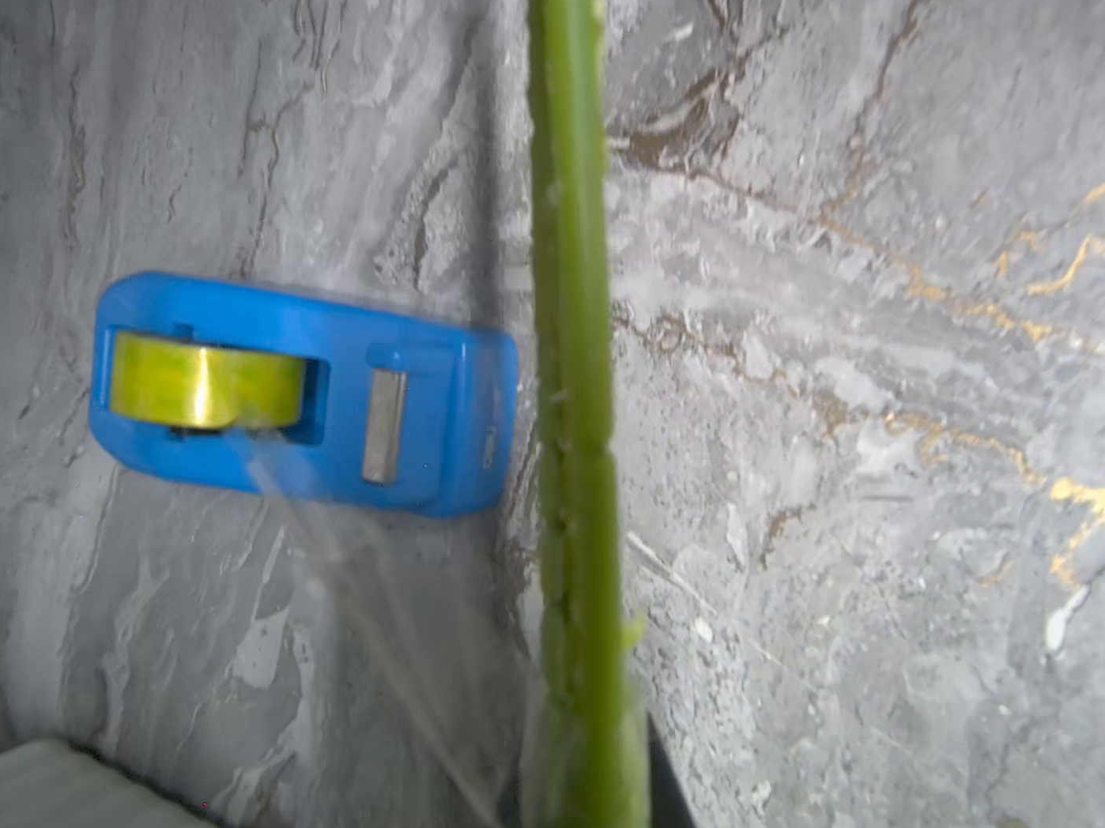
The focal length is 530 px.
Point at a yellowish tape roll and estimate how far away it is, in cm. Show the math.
Location: (177, 383)
Edges: (199, 429), (211, 346)
Size in pixels = sqrt((211 - 199)^2 + (429 - 346)^2) = 84 px
True size: about 1.9 cm
Distance = focal length * true size / size in pixels = 530 * 1.9 / 84 = 12.0 cm
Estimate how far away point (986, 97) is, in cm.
11.5
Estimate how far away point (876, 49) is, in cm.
12.1
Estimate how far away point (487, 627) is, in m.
0.163
